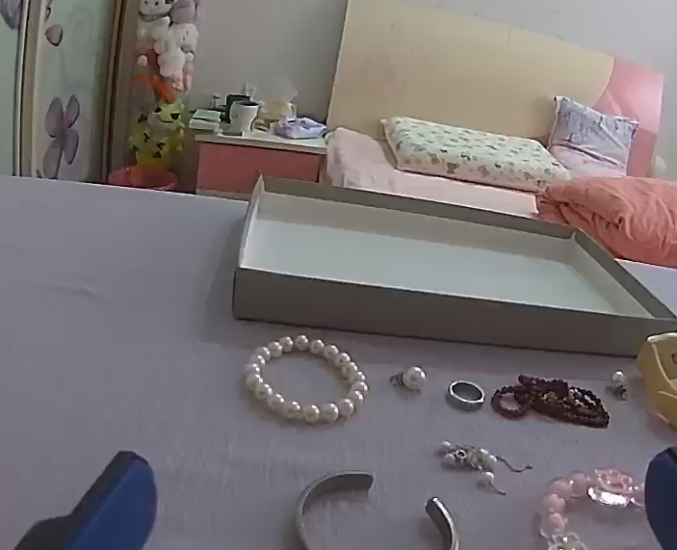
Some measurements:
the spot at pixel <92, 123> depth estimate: 2054 millimeters.
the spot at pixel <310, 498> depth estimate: 239 millimeters.
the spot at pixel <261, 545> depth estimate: 215 millimeters.
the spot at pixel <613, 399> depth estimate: 349 millimeters.
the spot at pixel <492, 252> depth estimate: 555 millimeters.
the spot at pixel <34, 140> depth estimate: 1451 millimeters.
